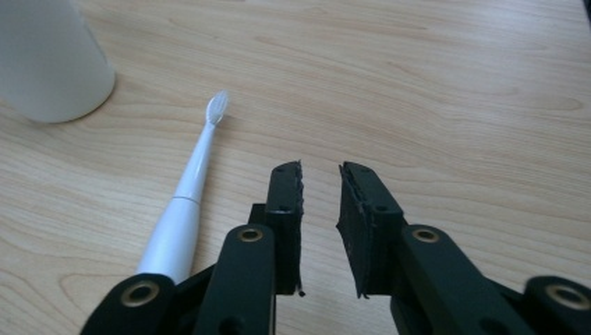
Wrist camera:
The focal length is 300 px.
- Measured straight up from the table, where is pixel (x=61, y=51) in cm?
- 4.8cm.
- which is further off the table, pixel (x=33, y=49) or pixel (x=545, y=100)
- Pixel (x=33, y=49).
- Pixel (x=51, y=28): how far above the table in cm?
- 6.1cm.
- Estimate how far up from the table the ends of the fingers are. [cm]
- 6.4cm.
